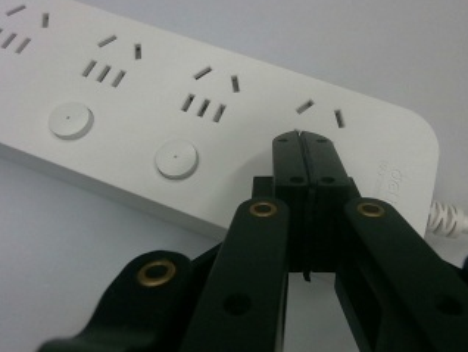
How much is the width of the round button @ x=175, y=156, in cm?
1.5

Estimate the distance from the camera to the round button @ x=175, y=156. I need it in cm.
11.3

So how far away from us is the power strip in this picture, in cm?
12.0

